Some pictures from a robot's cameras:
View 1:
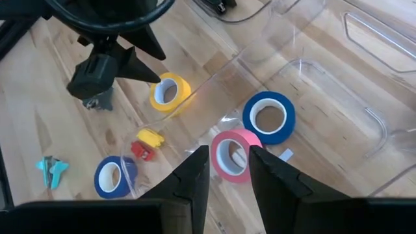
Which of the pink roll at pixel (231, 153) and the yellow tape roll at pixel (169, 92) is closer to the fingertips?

The pink roll.

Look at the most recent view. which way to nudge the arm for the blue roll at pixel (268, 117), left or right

Right.

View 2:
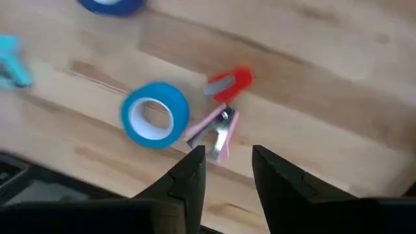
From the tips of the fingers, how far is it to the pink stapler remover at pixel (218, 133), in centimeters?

10.2 cm.

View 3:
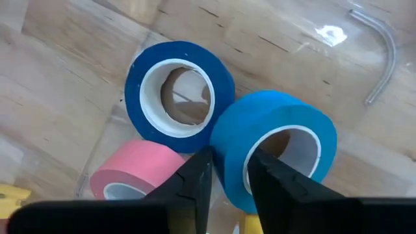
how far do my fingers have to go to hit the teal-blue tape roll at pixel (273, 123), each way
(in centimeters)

Right: 1.5 cm, up: 2.2 cm, back: 1.2 cm.

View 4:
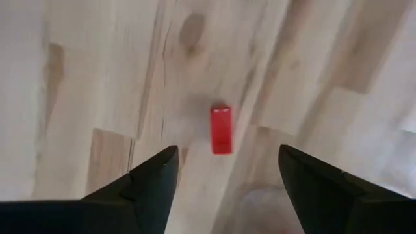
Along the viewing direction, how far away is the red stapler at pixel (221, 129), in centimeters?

16.5 cm.

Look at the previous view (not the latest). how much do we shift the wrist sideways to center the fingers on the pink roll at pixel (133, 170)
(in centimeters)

Left: 4.9 cm.

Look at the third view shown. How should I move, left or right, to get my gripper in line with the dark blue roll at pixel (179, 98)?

Left.

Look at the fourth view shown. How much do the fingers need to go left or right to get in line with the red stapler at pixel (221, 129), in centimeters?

Left: 0.4 cm.

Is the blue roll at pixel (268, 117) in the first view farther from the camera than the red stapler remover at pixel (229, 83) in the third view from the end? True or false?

True.

